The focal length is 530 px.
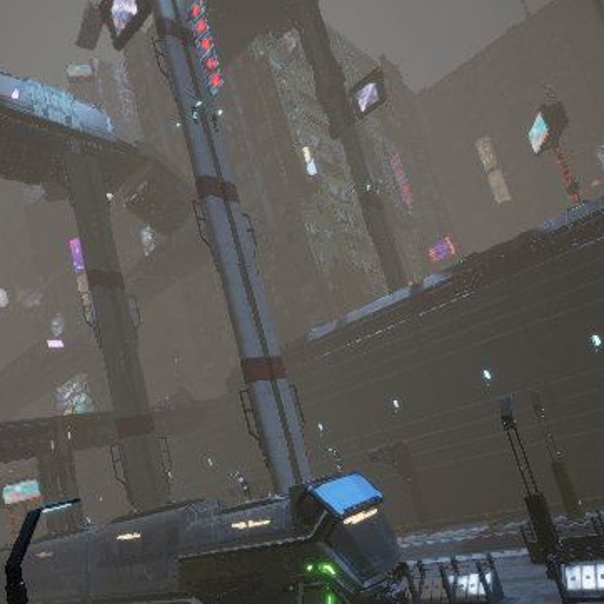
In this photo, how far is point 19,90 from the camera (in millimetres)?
37032

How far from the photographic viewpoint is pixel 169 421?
40.3m

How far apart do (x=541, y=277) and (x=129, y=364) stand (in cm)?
2320

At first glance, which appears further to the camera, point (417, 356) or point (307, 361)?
point (307, 361)

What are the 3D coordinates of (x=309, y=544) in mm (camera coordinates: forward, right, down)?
(14700, 198, 6996)

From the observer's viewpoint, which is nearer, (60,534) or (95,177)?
(60,534)

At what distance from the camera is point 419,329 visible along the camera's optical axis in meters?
32.5

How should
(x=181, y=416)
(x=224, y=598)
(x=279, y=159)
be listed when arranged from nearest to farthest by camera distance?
(x=224, y=598) → (x=181, y=416) → (x=279, y=159)

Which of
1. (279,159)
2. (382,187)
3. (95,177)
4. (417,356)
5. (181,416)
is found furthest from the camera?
(382,187)

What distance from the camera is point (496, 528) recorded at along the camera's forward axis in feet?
80.9

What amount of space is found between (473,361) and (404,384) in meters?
4.54

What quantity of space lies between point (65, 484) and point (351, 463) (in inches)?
722

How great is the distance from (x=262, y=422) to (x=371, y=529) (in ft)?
24.6

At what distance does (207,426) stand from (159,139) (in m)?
38.2

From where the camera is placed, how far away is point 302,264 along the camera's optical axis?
5288 cm

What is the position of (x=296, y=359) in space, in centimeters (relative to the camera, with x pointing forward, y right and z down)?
(3882, -49, 436)

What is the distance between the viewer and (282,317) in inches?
2051

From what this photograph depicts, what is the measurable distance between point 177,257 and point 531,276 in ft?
105

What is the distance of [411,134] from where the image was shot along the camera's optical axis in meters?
80.8

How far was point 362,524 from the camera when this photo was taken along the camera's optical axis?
1639 cm

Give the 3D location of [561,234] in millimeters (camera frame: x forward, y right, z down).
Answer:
(28363, 13340, -3338)

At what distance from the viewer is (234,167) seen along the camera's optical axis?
5762 cm

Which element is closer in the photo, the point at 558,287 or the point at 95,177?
the point at 558,287
